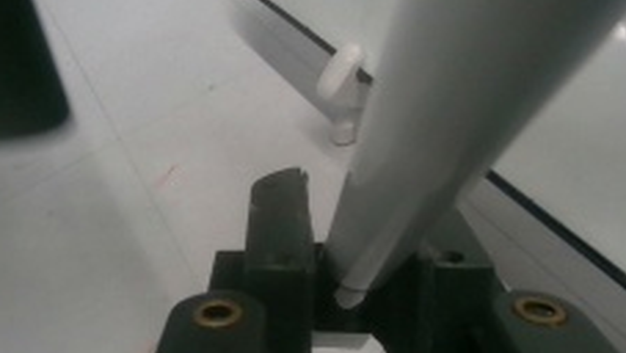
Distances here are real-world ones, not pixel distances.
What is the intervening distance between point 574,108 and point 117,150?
195 mm

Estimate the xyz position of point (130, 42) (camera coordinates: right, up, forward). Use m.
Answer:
(-0.103, 0.075, 0.335)

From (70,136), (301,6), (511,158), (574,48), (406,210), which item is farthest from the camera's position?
(70,136)

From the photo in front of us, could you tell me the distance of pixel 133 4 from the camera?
365 mm

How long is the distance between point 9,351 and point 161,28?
197mm

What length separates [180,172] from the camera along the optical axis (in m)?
0.251

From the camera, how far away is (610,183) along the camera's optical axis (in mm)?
147

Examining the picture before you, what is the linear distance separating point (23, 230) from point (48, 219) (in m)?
0.011

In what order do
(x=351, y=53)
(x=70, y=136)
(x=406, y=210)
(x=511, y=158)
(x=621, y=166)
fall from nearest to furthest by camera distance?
(x=406, y=210), (x=621, y=166), (x=511, y=158), (x=351, y=53), (x=70, y=136)

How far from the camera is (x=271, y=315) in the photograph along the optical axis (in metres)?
0.078

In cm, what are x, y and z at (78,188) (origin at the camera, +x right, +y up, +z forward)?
(-10.3, -0.5, 25.9)

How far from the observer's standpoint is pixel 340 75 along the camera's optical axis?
21.8cm

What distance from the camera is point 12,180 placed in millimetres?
272

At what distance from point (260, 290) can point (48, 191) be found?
215 millimetres

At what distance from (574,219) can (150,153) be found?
17.9cm

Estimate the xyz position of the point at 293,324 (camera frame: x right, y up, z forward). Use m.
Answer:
(-0.003, -0.019, 0.078)

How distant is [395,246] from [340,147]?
0.546 feet

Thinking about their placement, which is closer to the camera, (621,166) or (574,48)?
(574,48)

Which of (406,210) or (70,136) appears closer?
(406,210)

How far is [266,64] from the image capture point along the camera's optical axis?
11.41 inches

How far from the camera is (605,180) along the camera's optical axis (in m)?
0.148

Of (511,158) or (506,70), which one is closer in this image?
(506,70)

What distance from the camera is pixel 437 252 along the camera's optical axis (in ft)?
0.260
